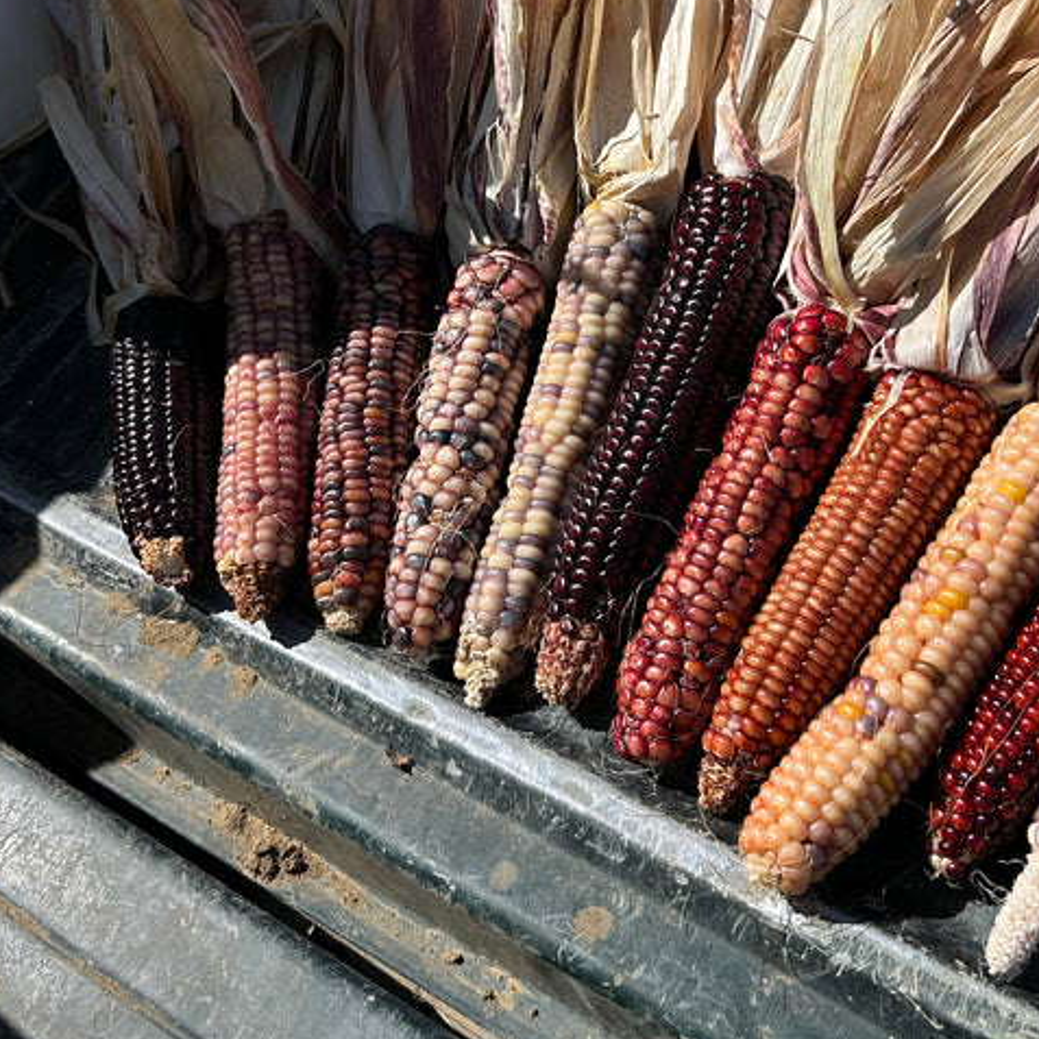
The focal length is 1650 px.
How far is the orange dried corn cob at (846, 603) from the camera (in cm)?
57.2
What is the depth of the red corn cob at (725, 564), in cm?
59.2
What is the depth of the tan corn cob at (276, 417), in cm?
66.8
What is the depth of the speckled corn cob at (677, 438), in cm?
62.2
